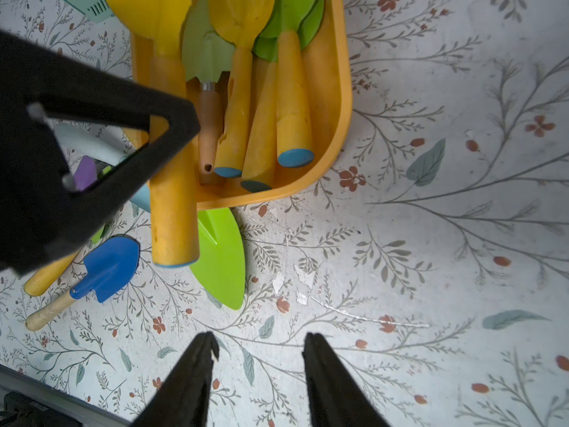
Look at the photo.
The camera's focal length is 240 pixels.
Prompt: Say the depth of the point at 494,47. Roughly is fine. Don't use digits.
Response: seventeen centimetres

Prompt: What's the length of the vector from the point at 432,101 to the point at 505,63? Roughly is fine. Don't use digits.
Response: four centimetres

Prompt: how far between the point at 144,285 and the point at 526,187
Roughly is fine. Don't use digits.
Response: thirty-five centimetres

